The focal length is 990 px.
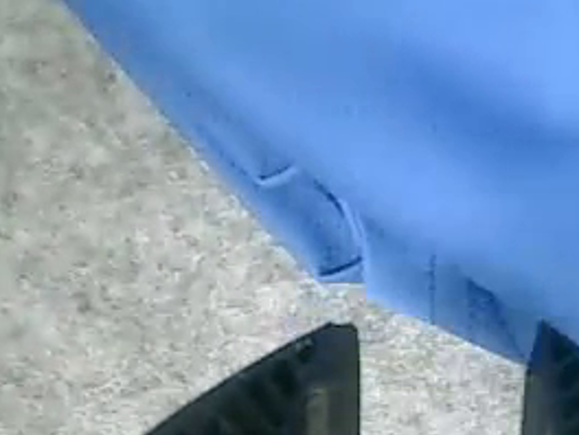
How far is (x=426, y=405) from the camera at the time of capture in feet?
0.567

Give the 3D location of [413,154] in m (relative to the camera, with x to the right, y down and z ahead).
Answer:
(0.017, -0.009, 0.134)

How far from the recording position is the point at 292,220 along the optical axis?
148 mm

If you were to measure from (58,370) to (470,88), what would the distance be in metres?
0.094

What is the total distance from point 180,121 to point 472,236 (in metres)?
0.046

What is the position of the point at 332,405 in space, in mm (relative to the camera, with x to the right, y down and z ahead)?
(5, 23, 122)

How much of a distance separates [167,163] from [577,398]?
0.242 ft

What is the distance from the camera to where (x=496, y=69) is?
131mm

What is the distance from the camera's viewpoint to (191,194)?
158 mm

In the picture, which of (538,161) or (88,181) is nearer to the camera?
(538,161)

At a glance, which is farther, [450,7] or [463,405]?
[463,405]

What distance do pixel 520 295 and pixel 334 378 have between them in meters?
0.035

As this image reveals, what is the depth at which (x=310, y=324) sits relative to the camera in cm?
16.8

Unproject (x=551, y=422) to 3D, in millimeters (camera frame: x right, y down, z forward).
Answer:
(30, 23, 111)

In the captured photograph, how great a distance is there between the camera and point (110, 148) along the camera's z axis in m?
0.157

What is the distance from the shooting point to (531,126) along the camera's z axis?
134mm

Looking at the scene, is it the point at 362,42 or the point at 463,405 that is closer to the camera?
the point at 362,42

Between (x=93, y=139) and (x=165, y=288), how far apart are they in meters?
0.029

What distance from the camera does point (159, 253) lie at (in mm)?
166

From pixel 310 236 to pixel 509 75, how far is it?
0.038 m

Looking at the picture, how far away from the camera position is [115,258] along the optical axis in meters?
0.168
